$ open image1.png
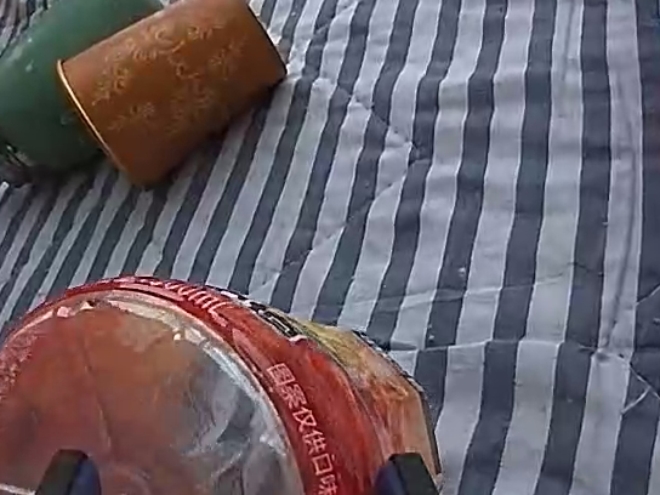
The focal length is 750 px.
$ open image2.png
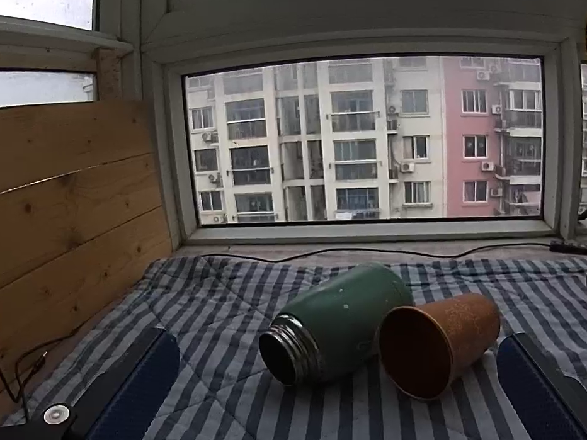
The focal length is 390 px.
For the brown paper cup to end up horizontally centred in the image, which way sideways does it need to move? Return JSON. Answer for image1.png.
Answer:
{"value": "right"}
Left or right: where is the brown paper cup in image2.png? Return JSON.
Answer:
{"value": "right"}
